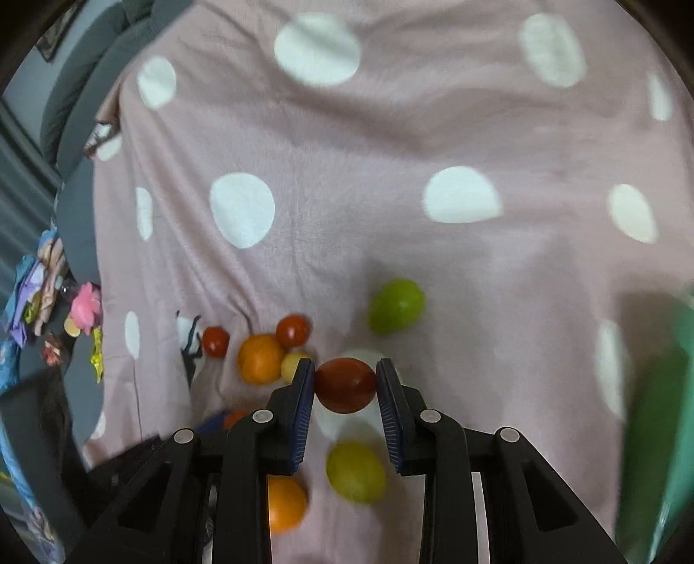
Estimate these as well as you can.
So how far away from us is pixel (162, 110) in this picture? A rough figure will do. 18 cm
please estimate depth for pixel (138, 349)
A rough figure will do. 30 cm
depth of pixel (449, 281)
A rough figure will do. 18 cm
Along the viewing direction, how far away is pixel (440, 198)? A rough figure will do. 21 cm
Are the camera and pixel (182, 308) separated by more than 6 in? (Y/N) Y
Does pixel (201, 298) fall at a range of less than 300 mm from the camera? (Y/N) Y
